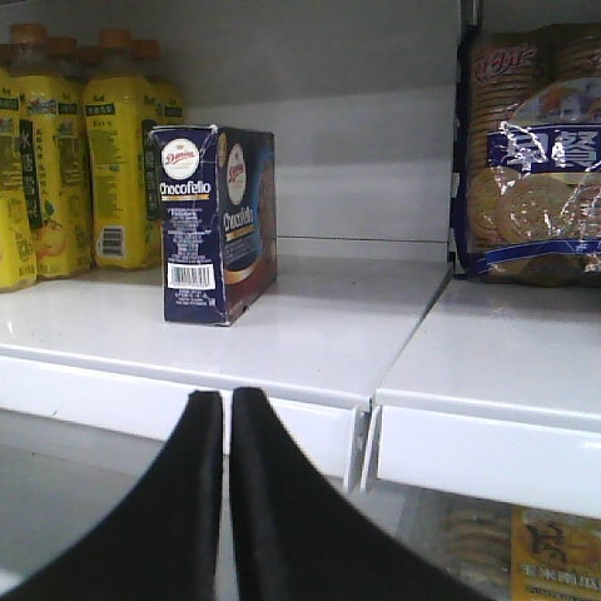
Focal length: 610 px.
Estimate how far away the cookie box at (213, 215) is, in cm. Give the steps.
Physical size ≈ 11.8 cm
Edge pixels: (210, 125), (217, 324)
Size in pixels = √((217 − 210)² + (324 − 125)²) = 199 px
Depth = focal length × physical size / size in pixels = 610 × 11.8 / 199 = 36.2 cm
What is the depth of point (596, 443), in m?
0.210
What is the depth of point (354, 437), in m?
0.254
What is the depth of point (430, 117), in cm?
54.7
